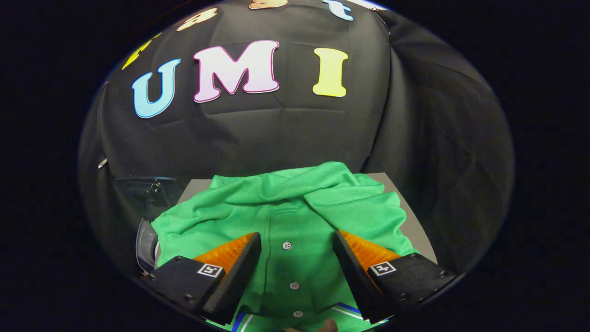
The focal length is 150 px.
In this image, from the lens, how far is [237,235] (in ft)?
0.421

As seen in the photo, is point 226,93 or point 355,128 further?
point 355,128

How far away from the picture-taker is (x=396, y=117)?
568 millimetres

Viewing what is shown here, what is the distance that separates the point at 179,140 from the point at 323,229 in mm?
706

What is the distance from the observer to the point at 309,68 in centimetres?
47.8

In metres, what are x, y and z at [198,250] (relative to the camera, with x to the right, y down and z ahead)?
(-0.095, 0.085, 0.100)

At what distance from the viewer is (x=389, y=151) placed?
0.662 m

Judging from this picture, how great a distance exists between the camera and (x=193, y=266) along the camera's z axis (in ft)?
0.190

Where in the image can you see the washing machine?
(146, 212)

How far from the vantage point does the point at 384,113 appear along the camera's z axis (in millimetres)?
613

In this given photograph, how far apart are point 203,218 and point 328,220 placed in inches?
5.31

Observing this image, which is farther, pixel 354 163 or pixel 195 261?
pixel 354 163

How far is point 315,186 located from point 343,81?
625mm

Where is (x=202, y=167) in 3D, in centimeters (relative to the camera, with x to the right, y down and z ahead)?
(-45.9, -2.9, 61.7)

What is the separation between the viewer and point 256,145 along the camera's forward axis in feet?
2.077

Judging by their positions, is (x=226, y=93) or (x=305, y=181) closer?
(x=305, y=181)

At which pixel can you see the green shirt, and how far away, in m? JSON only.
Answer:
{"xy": [286, 207], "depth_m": 0.160}

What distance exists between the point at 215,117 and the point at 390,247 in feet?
2.217

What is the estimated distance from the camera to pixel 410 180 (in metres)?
0.603

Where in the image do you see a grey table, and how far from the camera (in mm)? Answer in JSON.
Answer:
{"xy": [411, 216], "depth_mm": 165}
